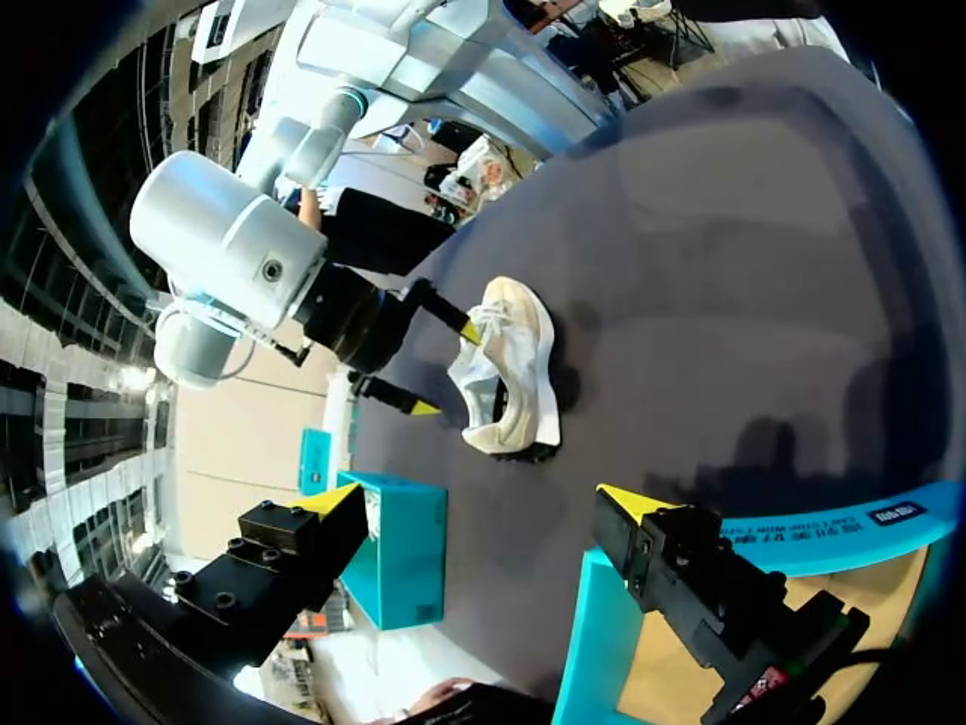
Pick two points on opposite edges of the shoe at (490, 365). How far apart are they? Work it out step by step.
Real span: about 13.6 cm
Endpoints: (448, 368), (548, 362)
Apparent span = sqrt((548 - 448)^2 + (368 - 362)^2) = 100 px
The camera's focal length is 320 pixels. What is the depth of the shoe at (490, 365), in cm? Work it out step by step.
Distance = focal length * real span / apparent span = 320 * 13.6 / 100 = 43.5 cm
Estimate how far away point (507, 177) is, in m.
2.02
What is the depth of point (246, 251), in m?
0.18
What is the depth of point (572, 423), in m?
0.40
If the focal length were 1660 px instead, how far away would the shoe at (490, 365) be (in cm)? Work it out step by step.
Distance = focal length * real span / apparent span = 1660 * 13.6 / 100 = 225.8 cm
